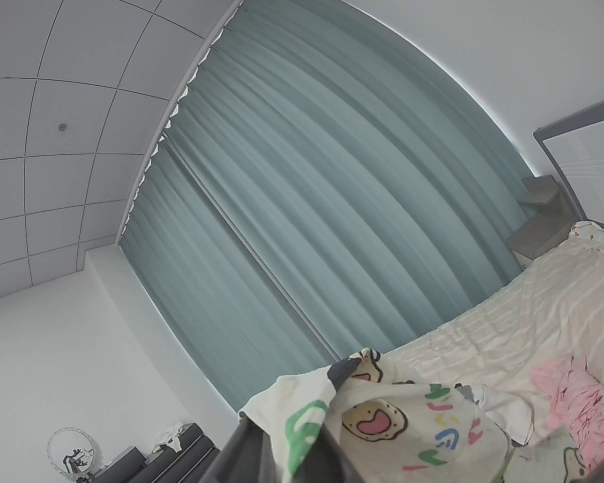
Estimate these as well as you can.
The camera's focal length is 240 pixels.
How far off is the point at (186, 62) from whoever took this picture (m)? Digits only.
1.633
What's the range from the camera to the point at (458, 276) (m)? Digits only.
1.273
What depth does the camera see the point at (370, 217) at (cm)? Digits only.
142.6
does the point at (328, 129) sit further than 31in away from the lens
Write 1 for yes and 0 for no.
1
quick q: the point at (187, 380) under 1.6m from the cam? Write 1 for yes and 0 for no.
0
